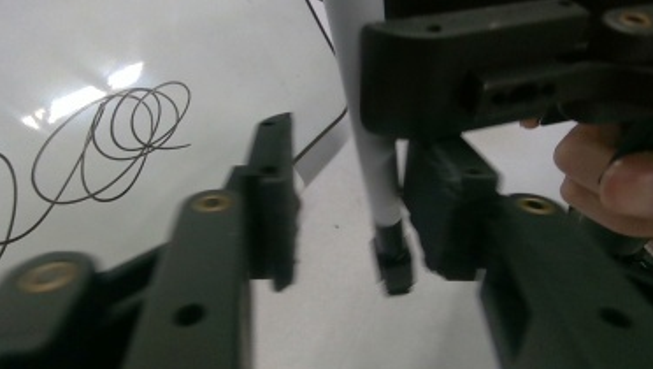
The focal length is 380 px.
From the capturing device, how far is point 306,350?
7.89 inches

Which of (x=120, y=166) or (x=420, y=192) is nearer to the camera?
(x=420, y=192)

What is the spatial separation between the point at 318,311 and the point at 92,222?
123 millimetres

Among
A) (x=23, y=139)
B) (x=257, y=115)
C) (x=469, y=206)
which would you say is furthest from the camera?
(x=257, y=115)

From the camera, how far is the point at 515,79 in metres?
0.08

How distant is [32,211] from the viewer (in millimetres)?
142

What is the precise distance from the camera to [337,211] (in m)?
0.27

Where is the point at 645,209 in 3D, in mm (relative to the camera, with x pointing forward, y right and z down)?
(115, 97, 8)

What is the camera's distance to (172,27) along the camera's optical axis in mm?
196

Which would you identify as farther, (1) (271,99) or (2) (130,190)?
(1) (271,99)

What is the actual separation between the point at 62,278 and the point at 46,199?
0.347 feet

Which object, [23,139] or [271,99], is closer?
[23,139]

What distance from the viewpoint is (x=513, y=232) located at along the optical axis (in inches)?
2.83

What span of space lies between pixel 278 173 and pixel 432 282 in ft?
0.61

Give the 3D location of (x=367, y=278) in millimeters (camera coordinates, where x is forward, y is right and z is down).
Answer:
(238, 26, 59)

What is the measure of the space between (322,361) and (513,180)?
0.769 ft

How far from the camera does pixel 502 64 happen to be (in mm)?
83

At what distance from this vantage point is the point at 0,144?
13.8 centimetres

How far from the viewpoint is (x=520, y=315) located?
0.07 metres

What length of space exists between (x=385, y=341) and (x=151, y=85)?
18.2 centimetres

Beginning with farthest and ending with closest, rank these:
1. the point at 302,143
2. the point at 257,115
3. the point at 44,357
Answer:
the point at 302,143
the point at 257,115
the point at 44,357

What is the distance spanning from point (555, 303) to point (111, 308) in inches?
2.93

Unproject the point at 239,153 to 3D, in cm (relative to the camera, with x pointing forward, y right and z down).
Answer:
(21.4, -4.9, -1.7)
